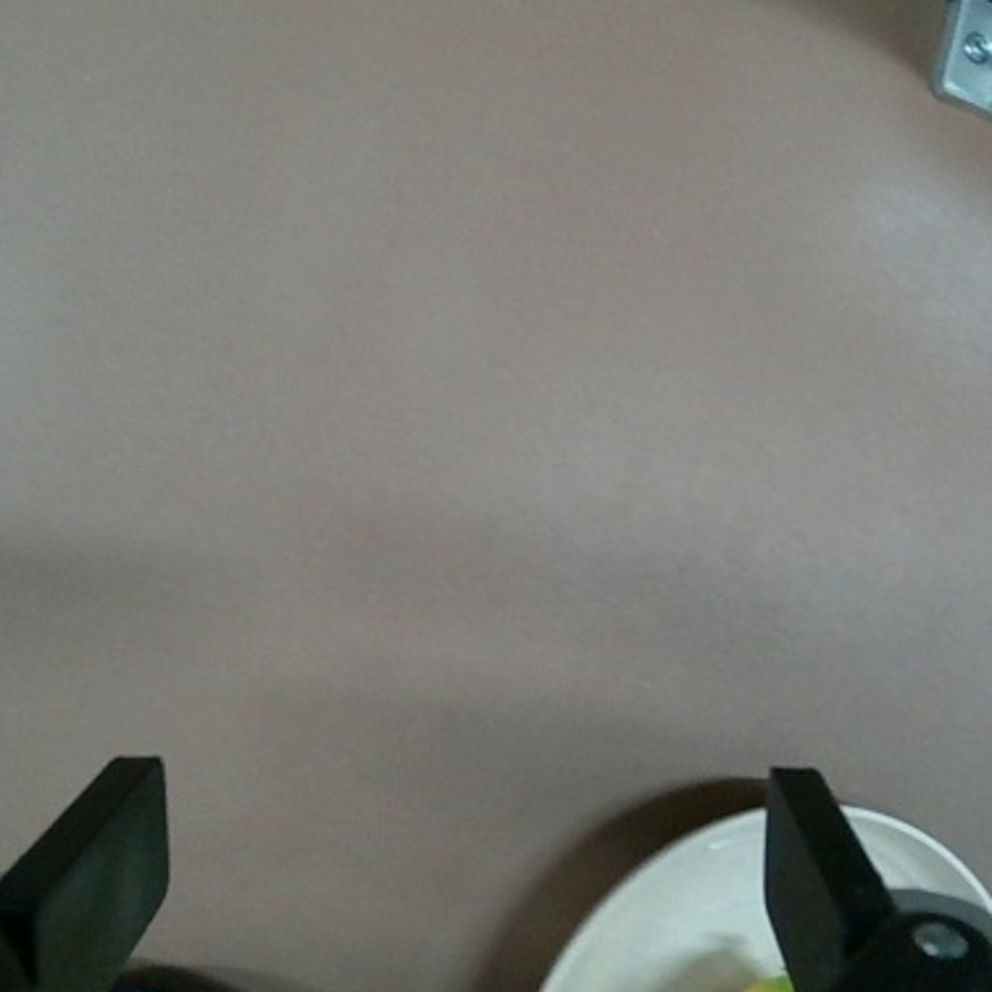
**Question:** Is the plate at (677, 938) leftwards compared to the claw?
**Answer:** no

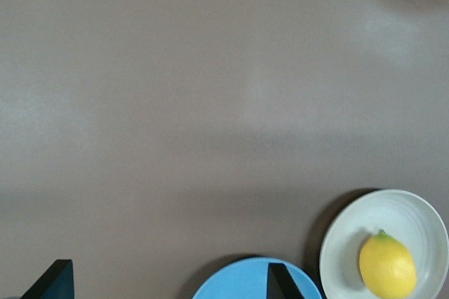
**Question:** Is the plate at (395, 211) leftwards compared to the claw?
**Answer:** no

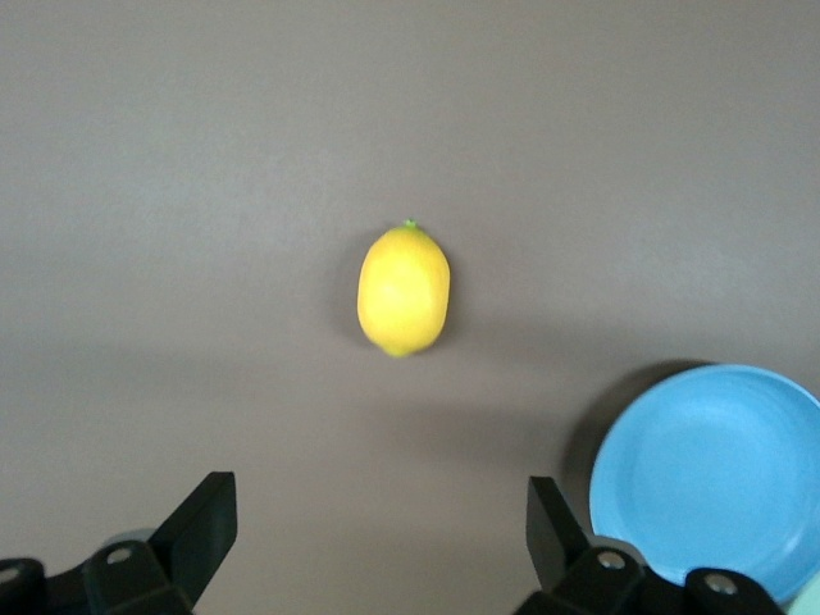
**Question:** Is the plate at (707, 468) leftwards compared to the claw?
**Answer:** no

